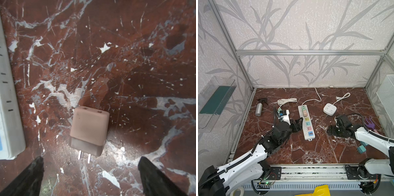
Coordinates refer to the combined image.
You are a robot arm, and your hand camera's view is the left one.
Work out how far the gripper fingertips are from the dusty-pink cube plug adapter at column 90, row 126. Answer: 3.5 cm
